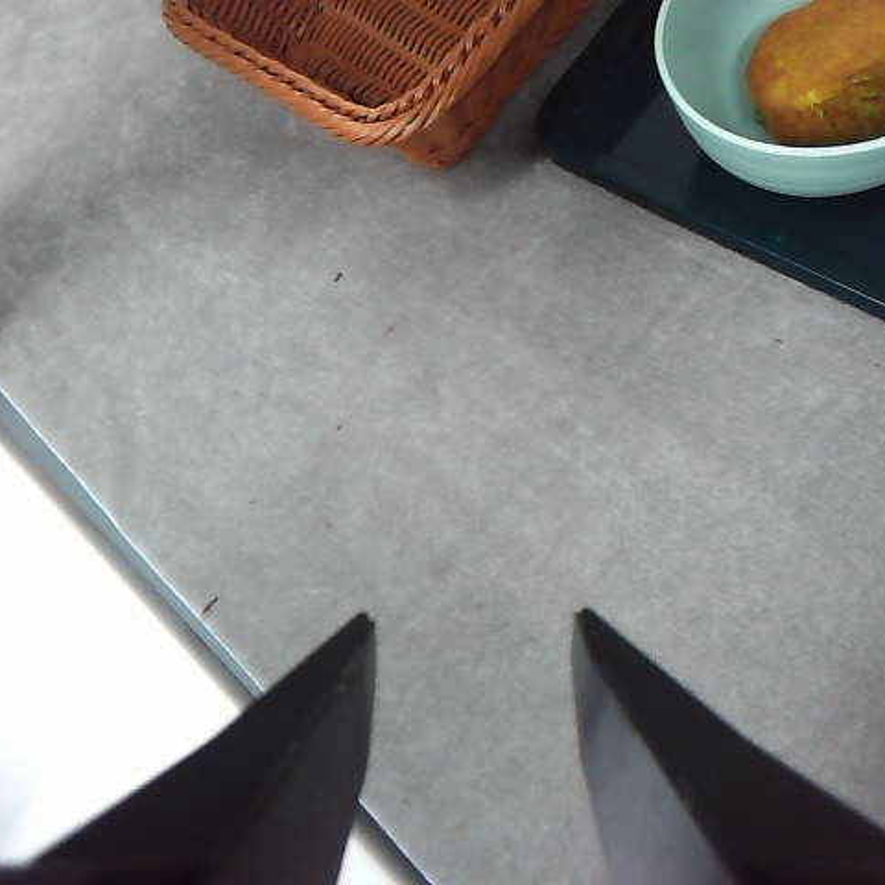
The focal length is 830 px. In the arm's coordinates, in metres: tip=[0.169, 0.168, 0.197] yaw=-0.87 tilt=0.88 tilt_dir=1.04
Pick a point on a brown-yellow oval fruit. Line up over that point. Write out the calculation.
Brown-yellow oval fruit: pixel (858, 69)
Spot straight below the gripper: (667, 752)
Offset right in the image ~ 0.093 m
Offset up in the image ~ 0.217 m
Image right, in the arm's axes = (cos(yaw), sin(yaw)) = (cos(-0.87), sin(-0.87)) = (0.645, -0.764)
Image up, in the arm's axes = (-sin(yaw), cos(yaw)) = (0.764, 0.645)
Move = offset right * image right + offset up * image up = 0.093 * (0.645, -0.764) + 0.217 * (0.764, 0.645) = (0.226, 0.069) m
Target = tip + move = (0.169, 0.168) + (0.226, 0.069) = (0.395, 0.237) m
Length of the move = sqrt(0.226**2 + 0.069**2) = 0.236 m
Lined up before moving (within 0.02 m)? 0.236 >= 0.02, so no
